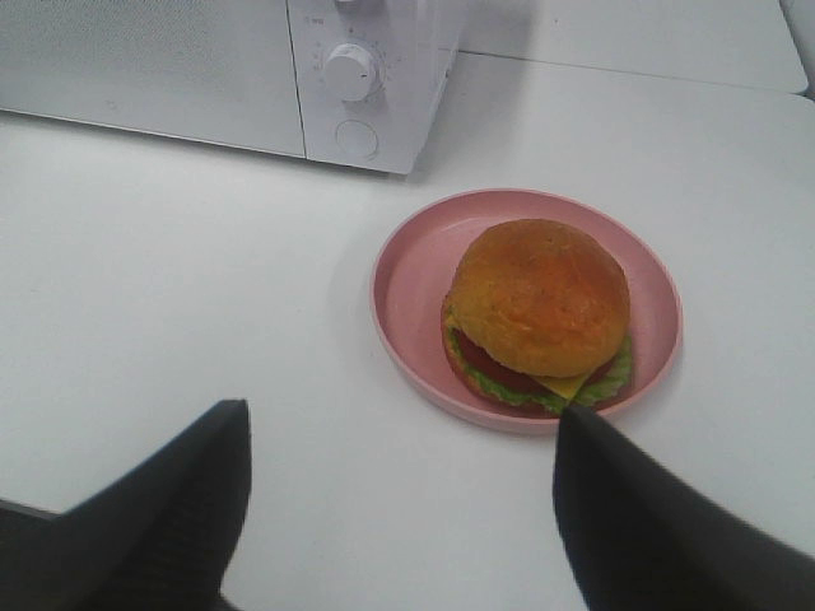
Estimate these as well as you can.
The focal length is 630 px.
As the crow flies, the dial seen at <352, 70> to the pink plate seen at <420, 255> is 139 millimetres.
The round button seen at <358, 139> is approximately 34 millimetres in width.
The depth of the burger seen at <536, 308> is 339 millimetres.
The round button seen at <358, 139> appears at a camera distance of 516 millimetres.
